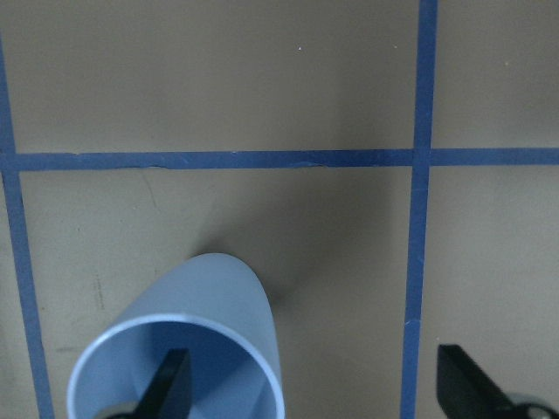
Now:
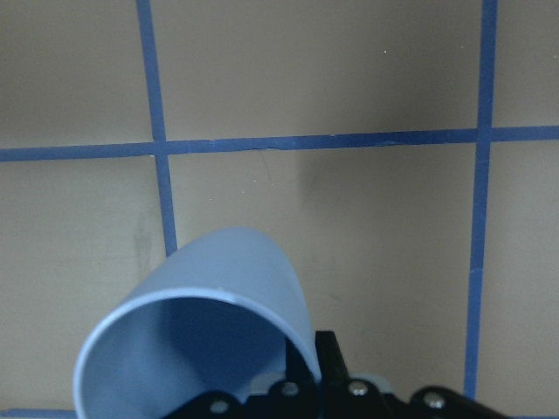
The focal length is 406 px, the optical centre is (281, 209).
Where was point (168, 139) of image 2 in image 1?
[18, 151]
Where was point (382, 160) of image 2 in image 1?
[297, 185]
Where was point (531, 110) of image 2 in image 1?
[477, 128]
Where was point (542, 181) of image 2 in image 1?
[490, 215]
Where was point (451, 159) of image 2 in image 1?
[382, 186]
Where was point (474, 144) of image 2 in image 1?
[410, 168]
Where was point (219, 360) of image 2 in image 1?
out of view
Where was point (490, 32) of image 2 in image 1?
[429, 30]
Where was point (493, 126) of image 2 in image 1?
[433, 146]
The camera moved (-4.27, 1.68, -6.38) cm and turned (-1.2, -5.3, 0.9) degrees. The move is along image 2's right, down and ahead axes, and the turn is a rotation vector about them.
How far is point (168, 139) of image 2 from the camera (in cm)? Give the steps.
Same point in image 1: (18, 151)
Lens distortion: small
Without the rotation = (18, 151) rotated by (1.2, 5.3, -0.9) degrees = (67, 149)
Shift in x = 67 − 168 = -101 px
Pixels from centre = 67 − 281 = -214 px
Depth = (focal length × move right − pixels from centre × move ahead) ÷ shift = (406 × (-4.27) − (-214) × (-6.38)) ÷ (-101) = (-1733.62 − 1365.32) ÷ (-101) = -3098.94 ÷ (-101) = 30.7 cm
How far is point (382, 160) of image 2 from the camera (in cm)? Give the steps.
Same point in image 1: (297, 185)
Lens distortion: small
Without the rotation = (297, 185) rotated by (1.2, 5.3, -0.9) degrees = (334, 176)
Shift in x = 334 − 382 = -48 px
Pixels from centre = 334 − 281 = 53 px
Depth = (focal length × move right − pixels from centre × move ahead) ÷ shift = (406 × (-4.27) − 53 × (-6.38)) ÷ (-48) = (-1733.62 − (-338.14)) ÷ (-48) = -1395.48 ÷ (-48) = 29.1 cm
